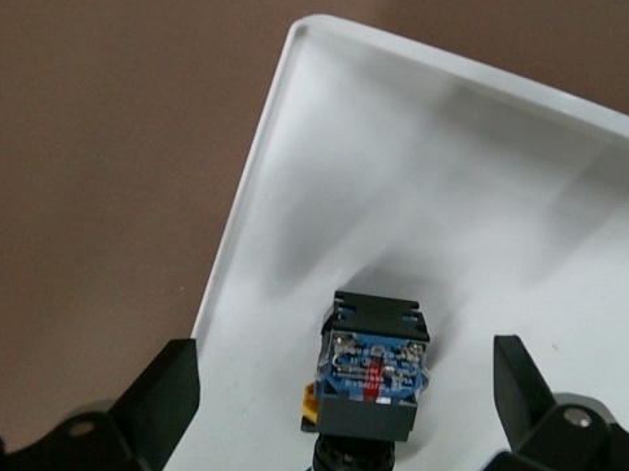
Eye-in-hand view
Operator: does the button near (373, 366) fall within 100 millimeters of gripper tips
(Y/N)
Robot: Y
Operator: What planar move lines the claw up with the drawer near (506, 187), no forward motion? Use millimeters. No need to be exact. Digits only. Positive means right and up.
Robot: (+76, +37)
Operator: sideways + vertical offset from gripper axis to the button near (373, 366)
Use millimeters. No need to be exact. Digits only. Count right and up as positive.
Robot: (+9, -28)
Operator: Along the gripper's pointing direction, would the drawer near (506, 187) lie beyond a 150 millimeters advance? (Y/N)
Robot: N
